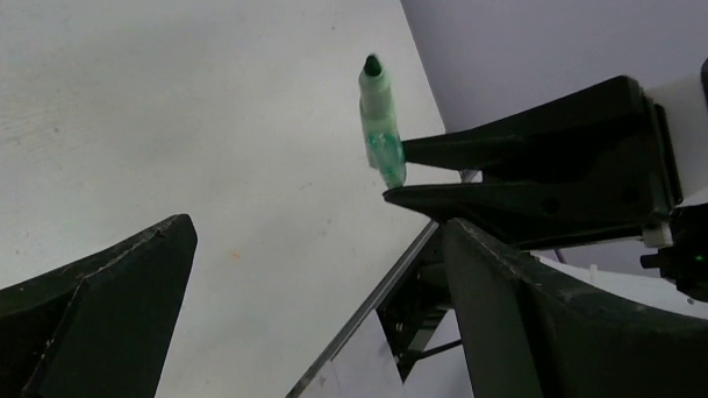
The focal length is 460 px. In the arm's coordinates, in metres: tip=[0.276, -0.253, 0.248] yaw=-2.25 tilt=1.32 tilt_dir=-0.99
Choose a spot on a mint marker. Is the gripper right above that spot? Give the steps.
Mint marker: at (384, 148)
Where the gripper would land: (53, 265)
Gap right in the image ≈ 0.032 m
Gap up in the image ≈ 0.035 m
Image right, in the arm's axes = (cos(yaw), sin(yaw)) = (cos(-2.25), sin(-2.25)) = (-0.628, -0.778)
Image up, in the arm's axes = (-sin(yaw), cos(yaw)) = (0.778, -0.628)
Move = gap right × image right + gap up × image up = 0.032 × (-0.628, -0.778) + 0.035 × (0.778, -0.628) = (0.007, -0.047) m
Goal = tip + move = (0.276, -0.253) + (0.007, -0.047) = (0.283, -0.300) m
Distance to move = √(0.007² + (-0.047)²) = 0.048 m
Lined up (within 0.02 m)? 0.048 ≥ 0.02, so no
